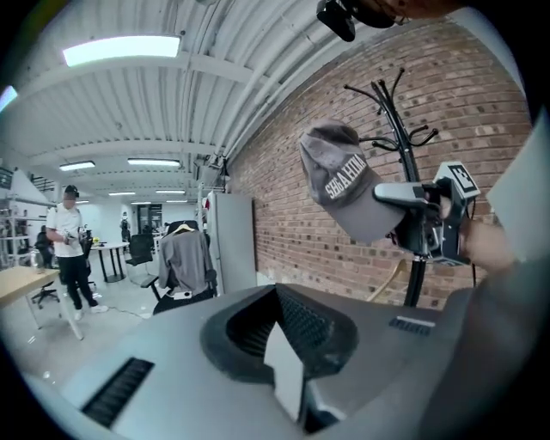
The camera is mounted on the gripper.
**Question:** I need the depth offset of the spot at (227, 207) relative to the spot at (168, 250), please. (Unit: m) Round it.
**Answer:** Approximately 0.6 m

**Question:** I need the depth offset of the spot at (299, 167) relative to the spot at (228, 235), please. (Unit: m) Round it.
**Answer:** Approximately -0.5 m

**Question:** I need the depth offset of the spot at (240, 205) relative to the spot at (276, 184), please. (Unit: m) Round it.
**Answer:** Approximately 0.3 m

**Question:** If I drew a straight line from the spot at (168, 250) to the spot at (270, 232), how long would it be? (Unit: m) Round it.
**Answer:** Approximately 1.2 m

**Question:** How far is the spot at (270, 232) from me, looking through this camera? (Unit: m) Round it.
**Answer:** Approximately 1.6 m

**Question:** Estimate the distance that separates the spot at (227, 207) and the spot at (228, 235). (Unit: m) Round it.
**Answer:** Approximately 0.4 m

